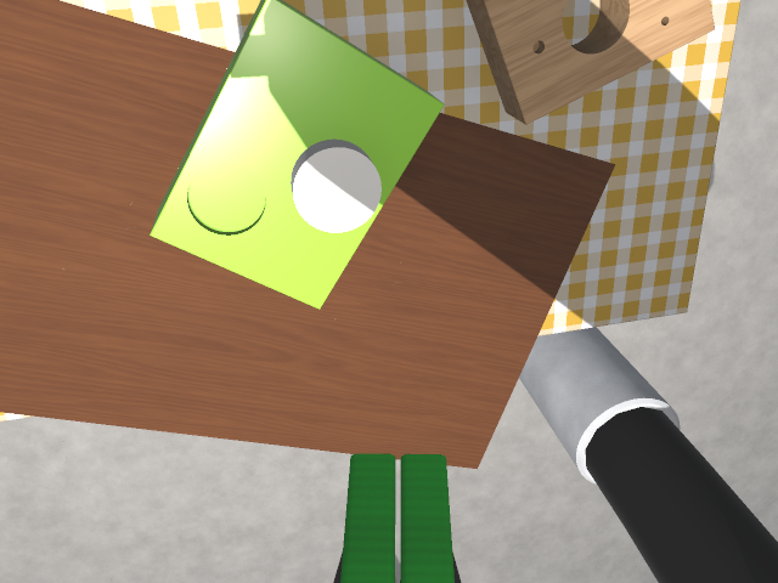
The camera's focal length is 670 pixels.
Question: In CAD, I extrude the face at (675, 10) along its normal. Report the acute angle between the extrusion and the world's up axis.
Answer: 0°

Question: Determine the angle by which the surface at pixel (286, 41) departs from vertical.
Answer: 90°

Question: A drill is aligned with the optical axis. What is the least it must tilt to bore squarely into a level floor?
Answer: 29°

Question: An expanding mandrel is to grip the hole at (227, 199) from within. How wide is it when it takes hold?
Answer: 0.04 m

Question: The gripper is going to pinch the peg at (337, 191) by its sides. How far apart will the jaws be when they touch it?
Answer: 0.05 m

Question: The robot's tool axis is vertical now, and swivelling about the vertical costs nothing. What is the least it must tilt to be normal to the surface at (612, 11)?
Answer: 90°

